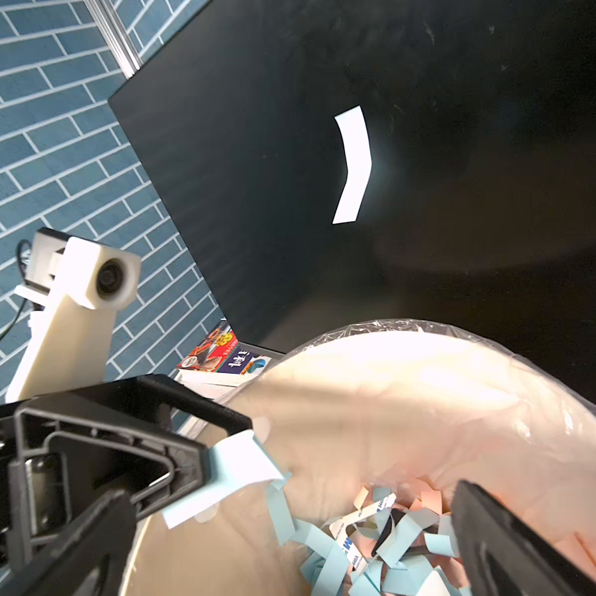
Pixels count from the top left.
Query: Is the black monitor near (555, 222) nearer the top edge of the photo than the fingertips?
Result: yep
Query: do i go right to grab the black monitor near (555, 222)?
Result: yep
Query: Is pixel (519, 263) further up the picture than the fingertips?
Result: yep
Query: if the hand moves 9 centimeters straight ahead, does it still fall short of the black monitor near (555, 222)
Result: yep
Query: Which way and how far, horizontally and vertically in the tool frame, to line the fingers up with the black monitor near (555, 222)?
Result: right 15.6 centimeters / up 4.3 centimeters
